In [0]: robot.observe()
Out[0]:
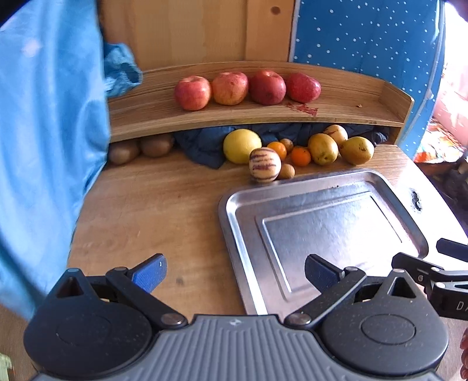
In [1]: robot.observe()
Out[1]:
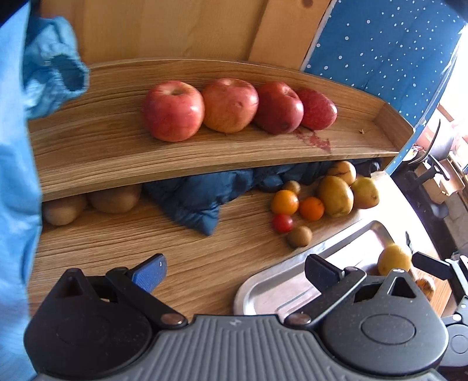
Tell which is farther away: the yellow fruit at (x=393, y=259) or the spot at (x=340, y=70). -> The spot at (x=340, y=70).
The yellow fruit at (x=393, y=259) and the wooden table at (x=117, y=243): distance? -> Roughly 347 millimeters.
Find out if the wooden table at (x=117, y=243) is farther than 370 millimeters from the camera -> No.
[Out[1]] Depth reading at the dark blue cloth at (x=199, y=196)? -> Roughly 223 millimeters.
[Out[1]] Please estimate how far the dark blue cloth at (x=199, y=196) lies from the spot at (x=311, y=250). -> Roughly 144 millimeters.
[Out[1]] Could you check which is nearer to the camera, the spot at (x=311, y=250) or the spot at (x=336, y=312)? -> The spot at (x=336, y=312).
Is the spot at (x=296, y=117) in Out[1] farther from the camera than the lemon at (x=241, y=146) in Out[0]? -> No.
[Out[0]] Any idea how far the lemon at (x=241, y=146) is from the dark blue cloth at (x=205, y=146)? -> Roughly 61 millimeters.
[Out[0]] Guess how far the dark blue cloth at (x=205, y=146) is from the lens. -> Roughly 336 millimeters.
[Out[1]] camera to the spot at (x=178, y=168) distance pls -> Roughly 197 millimeters.
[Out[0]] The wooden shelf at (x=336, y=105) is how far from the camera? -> Roughly 386 millimeters.
